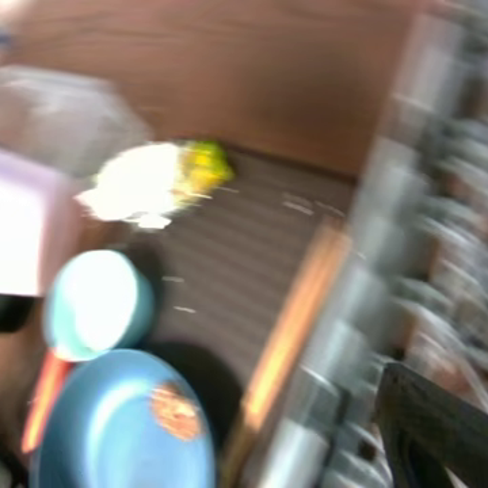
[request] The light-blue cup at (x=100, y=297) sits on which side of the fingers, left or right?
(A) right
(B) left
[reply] B
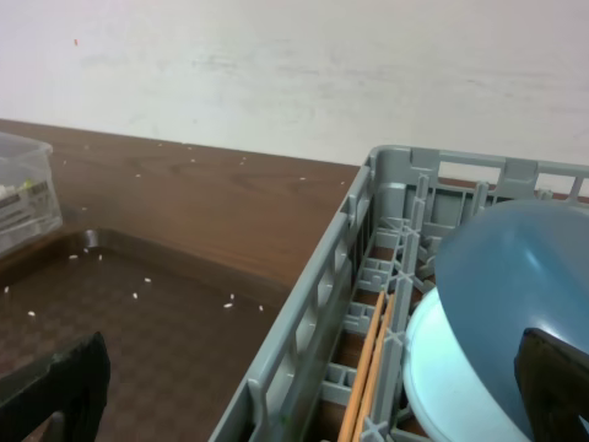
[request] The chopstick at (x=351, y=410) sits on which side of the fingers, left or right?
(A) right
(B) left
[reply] A
